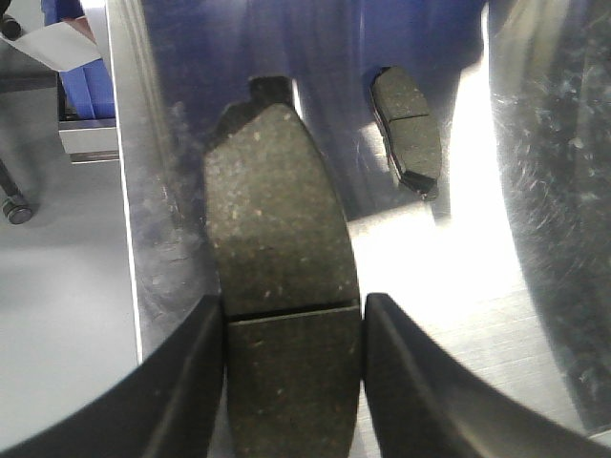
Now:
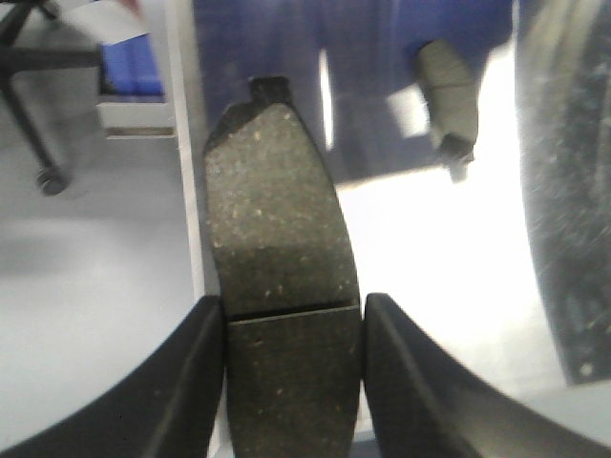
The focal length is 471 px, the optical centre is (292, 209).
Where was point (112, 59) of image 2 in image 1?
[70, 84]
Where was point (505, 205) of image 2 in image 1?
[472, 243]
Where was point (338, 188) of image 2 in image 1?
hidden
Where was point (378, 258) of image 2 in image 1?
hidden
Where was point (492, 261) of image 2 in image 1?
[462, 306]
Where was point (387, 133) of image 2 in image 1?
[346, 171]
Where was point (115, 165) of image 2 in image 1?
[85, 188]
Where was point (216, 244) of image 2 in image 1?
moved
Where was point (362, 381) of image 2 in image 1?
on the gripper
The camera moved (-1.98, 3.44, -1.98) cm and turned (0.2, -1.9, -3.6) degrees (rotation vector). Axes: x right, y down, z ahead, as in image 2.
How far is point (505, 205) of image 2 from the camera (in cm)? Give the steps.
Same point in image 1: (472, 243)
Lens distortion: small
Corrected for the turn = (472, 243) rotated by (-0.2, 1.9, 3.6) degrees = (488, 257)
Parallax in y = 257 - 205 = 52 px
Pixels from centre = 257 - 209 = 48 px
Depth = (focal length * move down - pixels from centre * move ahead) / parallax = (471 * 3.44 - 48 * (-1.98)) / 52 = (1620.24 - (-95.04)) / 52 = 1715.28 / 52 = 33.0 cm
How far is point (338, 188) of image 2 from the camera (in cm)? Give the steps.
Same point in image 1: hidden, so can't triangulate
Depth ≈ 33.0 cm
